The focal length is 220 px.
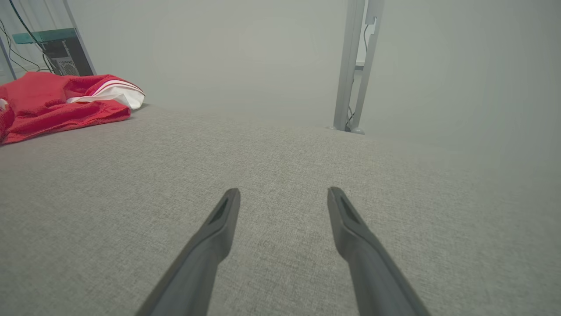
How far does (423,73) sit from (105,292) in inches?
24.18

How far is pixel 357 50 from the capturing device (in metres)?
0.505

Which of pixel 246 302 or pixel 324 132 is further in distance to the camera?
pixel 324 132

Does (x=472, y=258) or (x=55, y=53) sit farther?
(x=55, y=53)

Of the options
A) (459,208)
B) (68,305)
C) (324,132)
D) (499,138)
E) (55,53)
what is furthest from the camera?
(55,53)

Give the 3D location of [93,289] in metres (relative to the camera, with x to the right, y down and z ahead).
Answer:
(-0.104, 0.074, 0.115)

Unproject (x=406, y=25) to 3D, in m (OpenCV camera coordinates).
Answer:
(0.266, -0.278, 0.447)

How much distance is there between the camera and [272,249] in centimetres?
13.5

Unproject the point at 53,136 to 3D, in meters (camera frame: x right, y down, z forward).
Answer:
(-0.315, -0.029, 0.288)

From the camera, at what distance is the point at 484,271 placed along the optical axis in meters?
0.124

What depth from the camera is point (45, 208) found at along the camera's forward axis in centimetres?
16.8

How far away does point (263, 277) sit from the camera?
0.120 meters

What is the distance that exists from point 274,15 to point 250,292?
0.589 meters

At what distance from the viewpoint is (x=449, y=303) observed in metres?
0.109

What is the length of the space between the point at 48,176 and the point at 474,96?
72.3 centimetres

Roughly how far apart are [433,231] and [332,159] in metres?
0.106

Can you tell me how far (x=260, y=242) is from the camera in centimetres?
14.0

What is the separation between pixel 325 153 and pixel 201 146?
14.2 cm

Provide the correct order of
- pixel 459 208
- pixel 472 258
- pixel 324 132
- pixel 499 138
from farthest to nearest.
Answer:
pixel 499 138 > pixel 324 132 > pixel 459 208 > pixel 472 258

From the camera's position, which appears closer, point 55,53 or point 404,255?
point 404,255

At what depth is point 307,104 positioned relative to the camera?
24.23 inches

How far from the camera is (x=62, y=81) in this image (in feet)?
1.167

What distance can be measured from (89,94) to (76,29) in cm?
67.6
